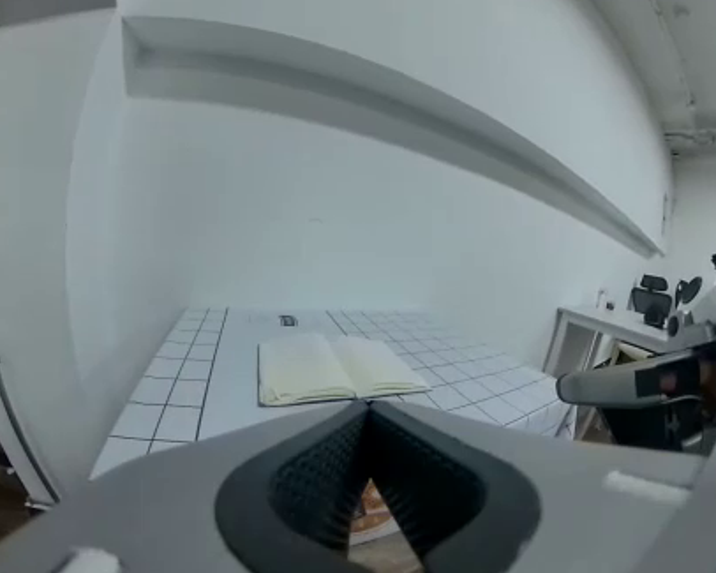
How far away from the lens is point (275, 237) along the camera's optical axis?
729 mm

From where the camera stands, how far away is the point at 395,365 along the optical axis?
19.83 inches

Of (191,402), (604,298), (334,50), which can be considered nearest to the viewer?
(191,402)

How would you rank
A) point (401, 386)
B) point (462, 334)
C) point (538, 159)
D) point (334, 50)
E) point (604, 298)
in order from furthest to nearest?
point (604, 298)
point (538, 159)
point (462, 334)
point (334, 50)
point (401, 386)

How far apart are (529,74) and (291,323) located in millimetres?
1309

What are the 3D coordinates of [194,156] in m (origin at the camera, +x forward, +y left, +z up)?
(0.596, 0.430, 0.337)

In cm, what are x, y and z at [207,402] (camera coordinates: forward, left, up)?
(33.5, 21.3, -16.5)

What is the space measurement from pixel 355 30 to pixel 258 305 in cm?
80.3

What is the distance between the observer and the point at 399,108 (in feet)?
2.527

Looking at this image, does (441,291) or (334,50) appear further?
(441,291)

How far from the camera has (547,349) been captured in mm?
1472

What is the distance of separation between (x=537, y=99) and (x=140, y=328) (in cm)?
162.5

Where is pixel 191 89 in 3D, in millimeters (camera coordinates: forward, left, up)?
(543, 450, 519)

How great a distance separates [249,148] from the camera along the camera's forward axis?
2.114ft

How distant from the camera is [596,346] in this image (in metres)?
1.711

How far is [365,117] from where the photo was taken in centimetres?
73.8

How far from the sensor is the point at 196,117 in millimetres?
571

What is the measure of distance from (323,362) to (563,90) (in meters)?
1.561

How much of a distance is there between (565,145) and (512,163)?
0.297 m

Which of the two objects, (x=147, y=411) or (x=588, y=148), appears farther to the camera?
(x=588, y=148)

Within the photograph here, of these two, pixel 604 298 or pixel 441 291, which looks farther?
pixel 604 298

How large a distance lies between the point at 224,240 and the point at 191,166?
21.7 cm

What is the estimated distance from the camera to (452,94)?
666 millimetres
